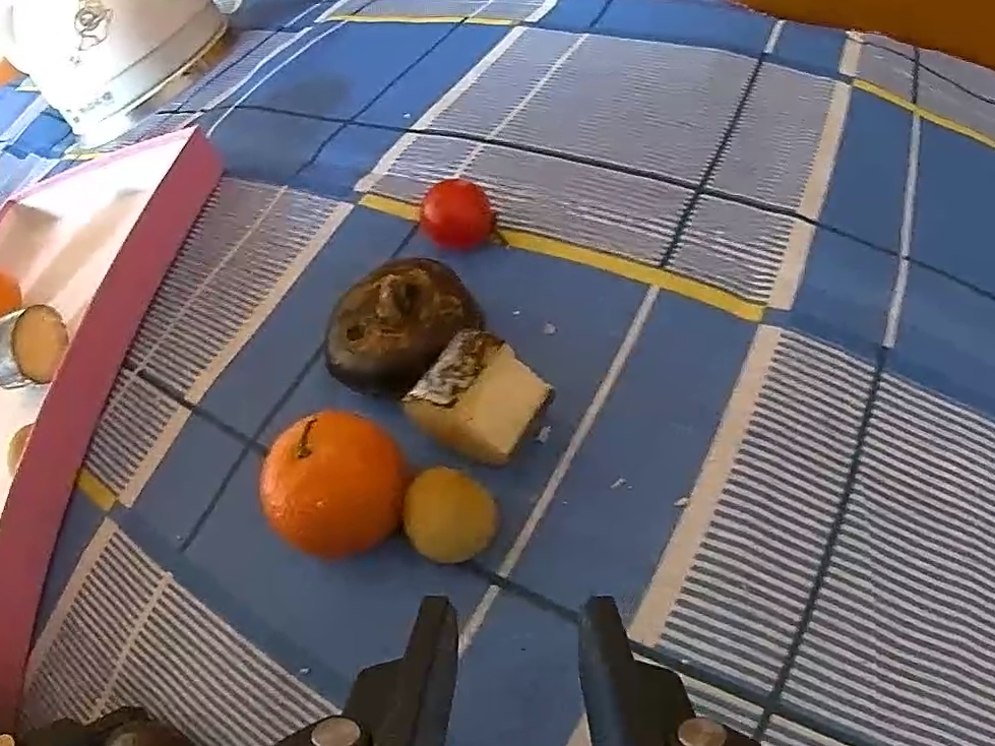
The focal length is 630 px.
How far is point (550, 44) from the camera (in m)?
0.275
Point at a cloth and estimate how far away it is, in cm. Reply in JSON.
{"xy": [938, 437], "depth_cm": 15.5}
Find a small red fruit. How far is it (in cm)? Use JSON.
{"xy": [458, 216], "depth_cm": 20.4}
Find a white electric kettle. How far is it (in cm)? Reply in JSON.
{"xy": [109, 15], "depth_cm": 27.0}
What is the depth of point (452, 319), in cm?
18.2
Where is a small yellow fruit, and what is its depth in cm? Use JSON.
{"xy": [447, 506], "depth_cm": 15.3}
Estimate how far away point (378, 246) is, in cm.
22.6
